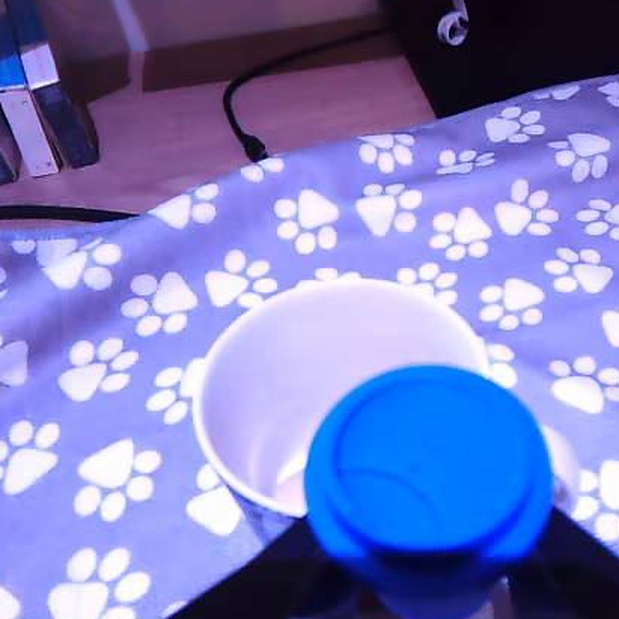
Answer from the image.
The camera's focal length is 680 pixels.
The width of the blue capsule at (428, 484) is 3 cm.
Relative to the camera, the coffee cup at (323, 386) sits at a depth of 23 cm.
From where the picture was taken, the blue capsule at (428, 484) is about 9 cm away.
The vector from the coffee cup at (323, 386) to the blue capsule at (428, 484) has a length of 14 cm.
